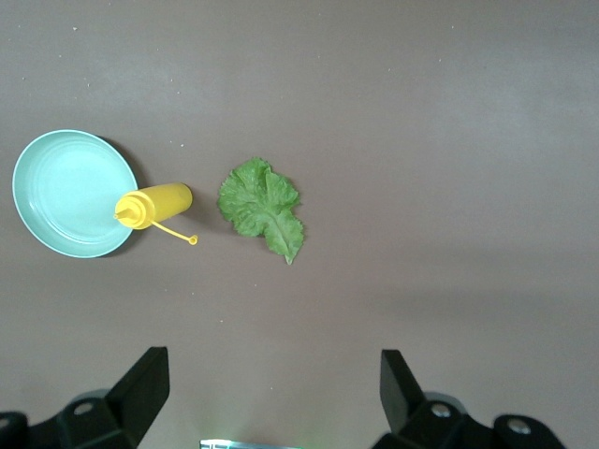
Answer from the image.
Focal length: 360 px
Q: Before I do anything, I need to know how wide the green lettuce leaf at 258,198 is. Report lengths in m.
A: Around 0.140 metres, I'd say.
